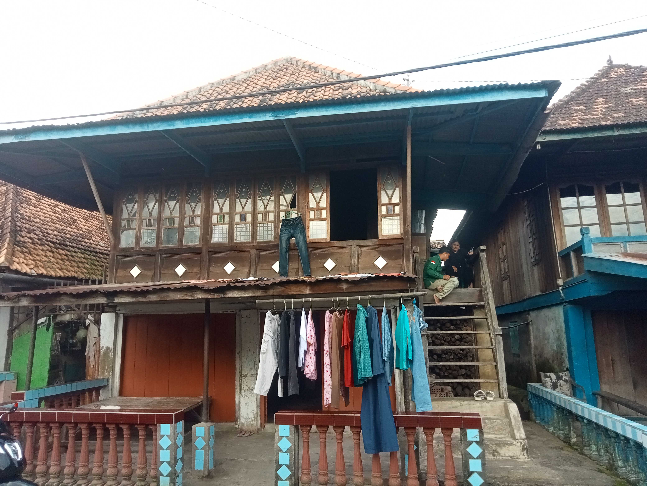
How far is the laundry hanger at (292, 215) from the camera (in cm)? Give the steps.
Opposite edges: (281, 217), (301, 213)
Real span ≈ 34.6 cm
Apparent span = sqrt((301 - 281)^2 + (217 - 213)^2) = 20 px
Focal length ≈ 520 px
Distance from the camera = focal length * real span / apparent span = 520 * 34.6 / 20 = 899.6 cm
